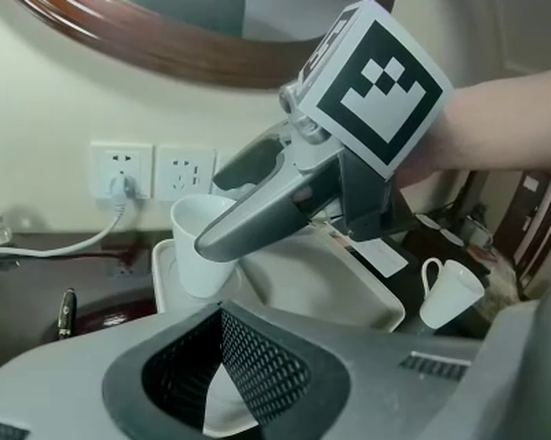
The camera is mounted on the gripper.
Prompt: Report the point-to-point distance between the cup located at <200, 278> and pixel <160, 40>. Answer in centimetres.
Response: Best guess: 27.8 centimetres.

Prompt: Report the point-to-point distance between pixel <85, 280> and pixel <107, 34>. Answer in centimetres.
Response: Best guess: 29.7 centimetres.

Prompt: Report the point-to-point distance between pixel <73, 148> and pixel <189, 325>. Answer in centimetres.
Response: Best guess: 28.4 centimetres.

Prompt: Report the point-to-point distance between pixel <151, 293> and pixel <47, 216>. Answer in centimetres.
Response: Best guess: 21.5 centimetres.

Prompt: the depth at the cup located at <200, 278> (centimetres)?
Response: Depth: 19.2 centimetres.

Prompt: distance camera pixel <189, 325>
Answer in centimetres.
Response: Looks like 8.1 centimetres.

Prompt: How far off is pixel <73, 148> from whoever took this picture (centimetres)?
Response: I'd say 17.8 centimetres.

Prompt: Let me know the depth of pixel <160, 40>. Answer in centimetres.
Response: Maybe 16.2 centimetres.

